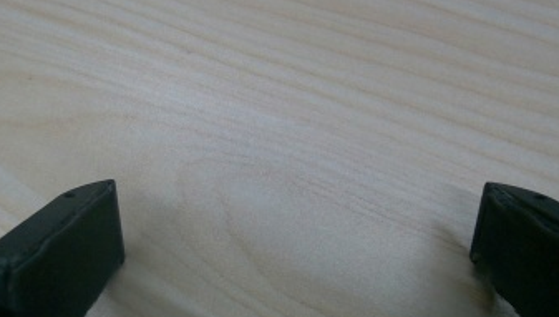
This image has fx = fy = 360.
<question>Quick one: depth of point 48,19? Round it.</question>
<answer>14 centimeters</answer>
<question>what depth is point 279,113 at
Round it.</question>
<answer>12 centimeters</answer>
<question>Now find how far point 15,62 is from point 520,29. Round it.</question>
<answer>19 centimeters</answer>
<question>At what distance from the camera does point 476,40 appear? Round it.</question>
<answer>14 centimeters</answer>
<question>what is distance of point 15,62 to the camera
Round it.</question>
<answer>12 centimeters</answer>
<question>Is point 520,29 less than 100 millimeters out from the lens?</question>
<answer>no</answer>
